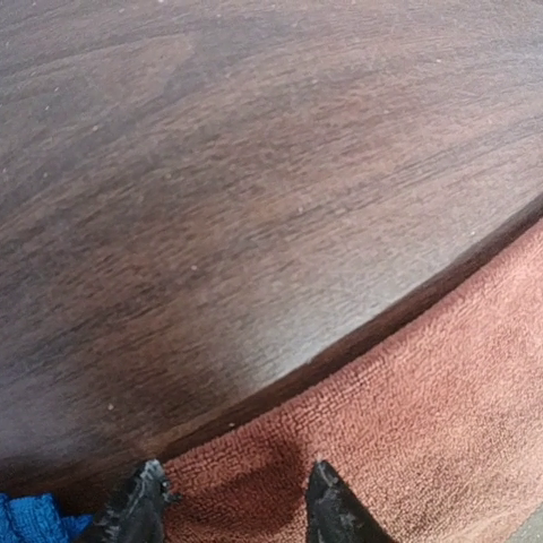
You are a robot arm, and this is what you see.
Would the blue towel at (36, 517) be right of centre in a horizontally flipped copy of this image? Yes.
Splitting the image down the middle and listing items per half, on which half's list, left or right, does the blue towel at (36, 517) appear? Left.
